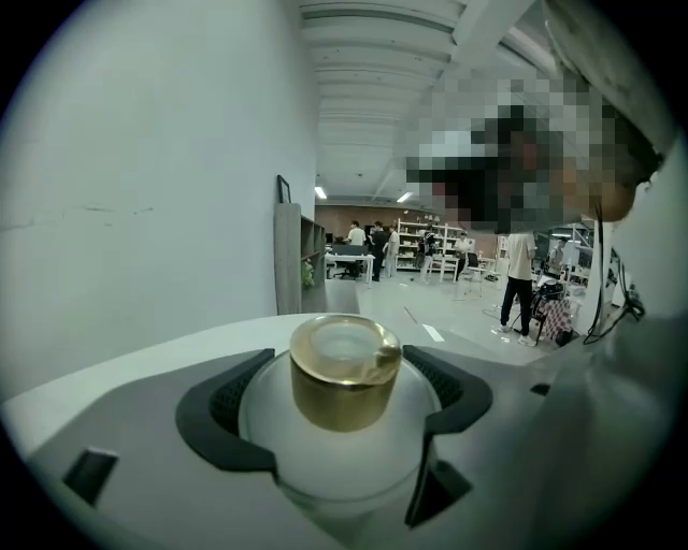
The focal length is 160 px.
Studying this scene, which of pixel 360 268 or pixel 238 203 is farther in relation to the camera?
pixel 360 268

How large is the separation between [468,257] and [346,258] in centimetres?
428.1

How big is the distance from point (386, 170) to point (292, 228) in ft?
11.553

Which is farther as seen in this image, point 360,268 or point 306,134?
point 360,268

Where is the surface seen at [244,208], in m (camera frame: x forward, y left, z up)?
(0.486, 0.345, 0.228)

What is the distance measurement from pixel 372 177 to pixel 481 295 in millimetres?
4217

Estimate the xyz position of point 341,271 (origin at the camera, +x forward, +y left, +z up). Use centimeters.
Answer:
(471.6, 10.6, 11.2)

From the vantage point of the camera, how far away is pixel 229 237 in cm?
42.8

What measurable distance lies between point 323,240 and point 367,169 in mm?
2925

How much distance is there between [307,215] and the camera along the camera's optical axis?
1372 mm

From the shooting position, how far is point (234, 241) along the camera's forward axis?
0.457 meters

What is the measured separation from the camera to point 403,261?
5.513 meters

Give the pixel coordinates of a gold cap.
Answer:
(345, 370)

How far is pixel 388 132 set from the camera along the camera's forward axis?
6.464 ft

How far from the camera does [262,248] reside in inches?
25.48

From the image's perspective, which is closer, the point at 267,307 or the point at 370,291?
the point at 267,307

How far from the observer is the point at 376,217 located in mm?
4731

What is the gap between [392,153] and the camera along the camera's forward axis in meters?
2.534
